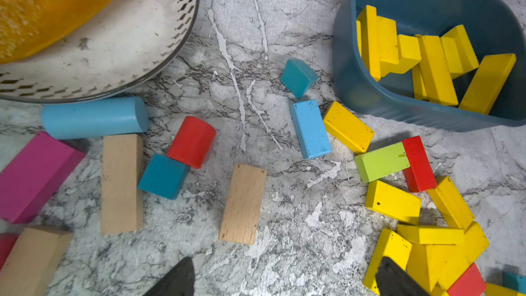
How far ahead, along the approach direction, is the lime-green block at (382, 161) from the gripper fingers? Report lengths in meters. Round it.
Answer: That'd be 0.13 m.
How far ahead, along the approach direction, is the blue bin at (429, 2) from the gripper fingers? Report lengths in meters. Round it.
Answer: That'd be 0.25 m.
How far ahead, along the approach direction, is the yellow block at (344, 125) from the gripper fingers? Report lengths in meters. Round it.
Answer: That'd be 0.15 m.
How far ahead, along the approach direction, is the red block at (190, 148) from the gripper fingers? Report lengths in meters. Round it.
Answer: That'd be 0.09 m.
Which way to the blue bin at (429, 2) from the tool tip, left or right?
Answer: I'm going with right.
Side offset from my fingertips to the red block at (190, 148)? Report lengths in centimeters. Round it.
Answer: For the red block at (190, 148): 8 cm left.
